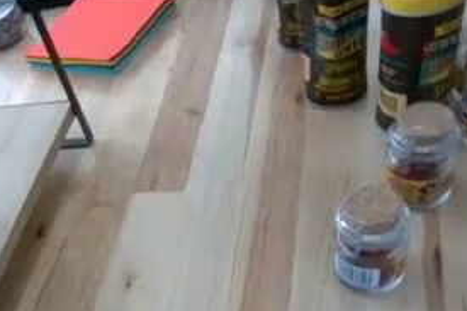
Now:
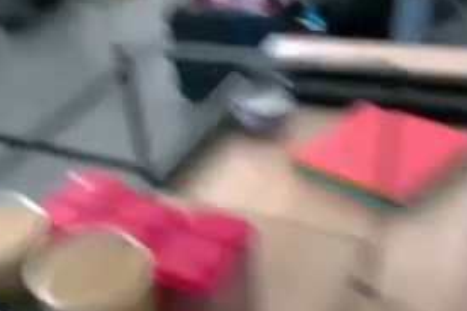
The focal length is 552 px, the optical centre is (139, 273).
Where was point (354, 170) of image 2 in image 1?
[72, 49]
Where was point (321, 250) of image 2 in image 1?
[31, 117]
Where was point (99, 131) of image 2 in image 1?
out of view
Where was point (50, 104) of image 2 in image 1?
out of view
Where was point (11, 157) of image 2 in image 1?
out of view
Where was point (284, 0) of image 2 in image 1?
out of view
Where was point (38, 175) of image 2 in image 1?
out of view
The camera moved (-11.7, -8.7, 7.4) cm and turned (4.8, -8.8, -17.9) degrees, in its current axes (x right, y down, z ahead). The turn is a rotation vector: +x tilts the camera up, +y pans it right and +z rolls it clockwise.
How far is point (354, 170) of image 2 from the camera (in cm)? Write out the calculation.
Match in image 1: (72, 49)
Lens distortion: small
Without the rotation = (72, 49) rotated by (-4.8, 8.8, 17.9) degrees = (219, 104)
Shift in x = 219 − 354 = -135 px
Pixels from centre = 219 − 139 = 80 px
Depth = (focal length × move right − pixels from centre × move ahead) ÷ shift = (552 × (-11.7) − 80 × 7.4) ÷ (-135) = (-6458.4 − 592) ÷ (-135) = -7050.4 ÷ (-135) = 52.2 cm
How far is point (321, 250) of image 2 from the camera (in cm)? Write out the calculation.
Match in image 1: (31, 117)
Lens distortion: small
Without the rotation = (31, 117) rotated by (-4.8, 8.8, 17.9) degrees = (161, 155)
Shift in x = 161 − 321 = -160 px
Pixels from centre = 161 − 139 = 22 px
Depth = (focal length × move right − pixels from centre × move ahead) ÷ shift = (552 × (-11.7) − 22 × 7.4) ÷ (-160) = (-6458.4 − 162.8) ÷ (-160) = -6621.2 ÷ (-160) = 41.4 cm
